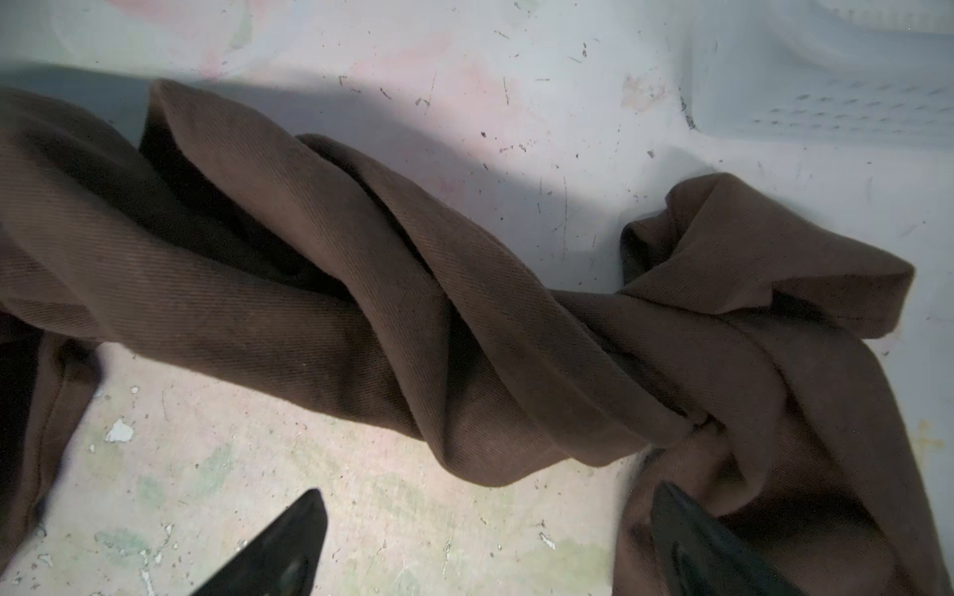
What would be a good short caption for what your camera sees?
Twisted cloth on a worn, speckled surface

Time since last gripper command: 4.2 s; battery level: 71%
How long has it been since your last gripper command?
It has been 4.2 s since your last gripper command.

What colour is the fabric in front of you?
Dark brown

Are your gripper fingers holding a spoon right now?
No, there is no spoon between your fingers.

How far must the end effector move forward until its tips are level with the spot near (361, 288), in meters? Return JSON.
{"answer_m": 0.065}

